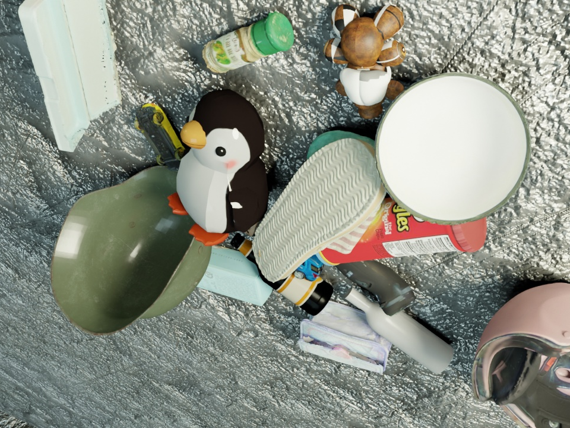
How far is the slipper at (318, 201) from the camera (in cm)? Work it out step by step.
Edges: (252, 248), (375, 162)
Physical span across the view ≈ 19.1 cm
Span in pixels = √((375 − 252)² + (248 − 162)²) = 150 px
Focal length ≈ 540 px
Distance = focal length × physical span ÷ span in pixels = 540 × 19.1 ÷ 150 = 68.8 cm
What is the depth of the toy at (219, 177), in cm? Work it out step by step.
Edges: (236, 92), (208, 245)
Physical span across the view ≈ 20.5 cm
Span in pixels = √((236 − 208)² + (245 − 92)²) = 156 px
Distance = focal length × physical span ÷ span in pixels = 540 × 20.5 ÷ 156 = 71.0 cm
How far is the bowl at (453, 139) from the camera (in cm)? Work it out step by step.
Edges: (375, 145), (530, 145)
Physical span across the view ≈ 16.4 cm
Span in pixels = 530 − 375 = 155 px
Distance = focal length × physical span ÷ span in pixels = 540 × 16.4 ÷ 155 = 57.1 cm
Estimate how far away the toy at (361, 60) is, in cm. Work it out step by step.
Edges: (364, 16), (364, 118)
Physical span across the view ≈ 10.8 cm
Span in pixels = 118 − 16 = 102 px
Distance = focal length × physical span ÷ span in pixels = 540 × 10.8 ÷ 102 = 57.2 cm
